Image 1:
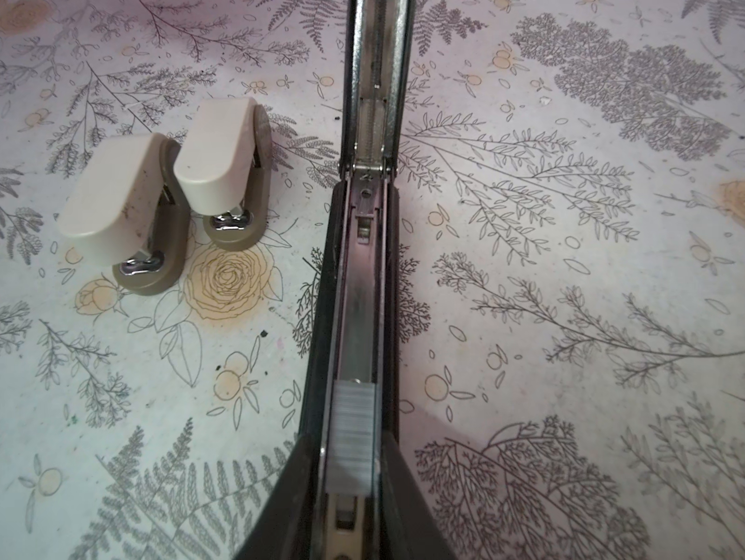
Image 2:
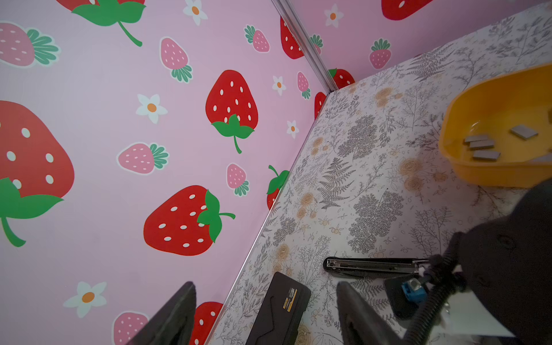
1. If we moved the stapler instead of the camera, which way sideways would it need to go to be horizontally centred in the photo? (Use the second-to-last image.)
right
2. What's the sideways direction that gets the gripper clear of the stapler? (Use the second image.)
left
